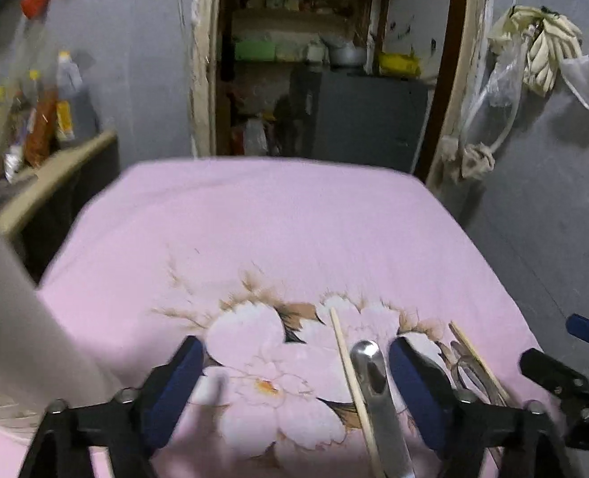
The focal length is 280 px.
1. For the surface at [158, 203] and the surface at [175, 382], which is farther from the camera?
The surface at [158, 203].
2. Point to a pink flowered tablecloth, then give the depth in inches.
[279, 223], 10.4 inches
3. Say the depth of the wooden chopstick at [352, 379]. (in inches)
5.7 inches.
